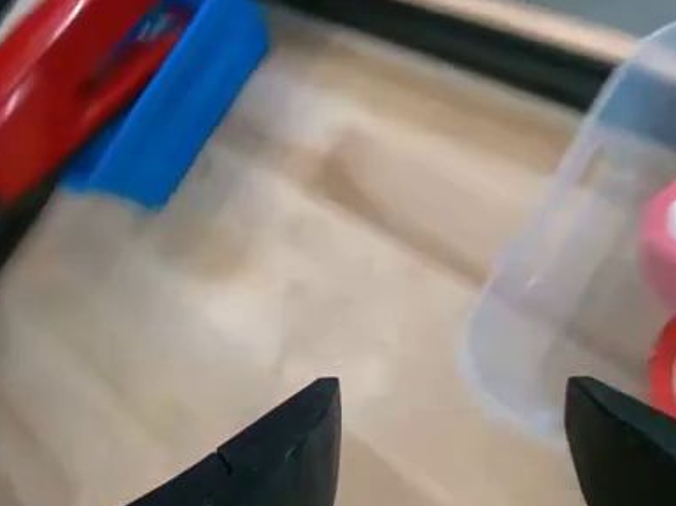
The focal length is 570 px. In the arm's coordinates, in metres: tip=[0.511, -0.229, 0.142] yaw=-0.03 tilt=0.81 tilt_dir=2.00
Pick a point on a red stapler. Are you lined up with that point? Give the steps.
Red stapler: at (48, 74)
Where the gripper would land if lowered straight down: (580, 454)
Error right in the picture ≈ -0.229 m
Error up in the picture ≈ 0.187 m
Picture right, in the arm's axes = (cos(yaw), sin(yaw)) = (cos(-0.03), sin(-0.03)) = (1.000, -0.030)
Picture up, in the arm's axes = (-sin(yaw), cos(yaw)) = (0.030, 1.000)
Move = error right × picture right + error up × picture up = -0.229 × (1.000, -0.030) + 0.187 × (0.030, 1.000) = (-0.223, 0.194) m
Target = tip + move = (0.511, -0.229) + (-0.223, 0.194) = (0.288, -0.035) m
Length of the move = √((-0.223)² + 0.194²) = 0.296 m
Lined up (within 0.02 m)? 0.296 ≥ 0.02, so no
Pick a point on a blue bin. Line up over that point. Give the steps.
Blue bin: at (179, 95)
Where the gripper would land if lowered straight down: (580, 454)
Error right in the picture ≈ -0.192 m
Error up in the picture ≈ 0.199 m
Picture right, in the arm's axes = (cos(yaw), sin(yaw)) = (cos(-0.03), sin(-0.03)) = (1.000, -0.030)
Picture up, in the arm's axes = (-sin(yaw), cos(yaw)) = (0.030, 1.000)
Move = error right × picture right + error up × picture up = -0.192 × (1.000, -0.030) + 0.199 × (0.030, 1.000) = (-0.186, 0.205) m
Target = tip + move = (0.511, -0.229) + (-0.186, 0.205) = (0.325, -0.024) m
Length of the move = √((-0.186)² + 0.205²) = 0.277 m
Lined up before moving (within 0.02 m)? 0.277 ≥ 0.02, so no
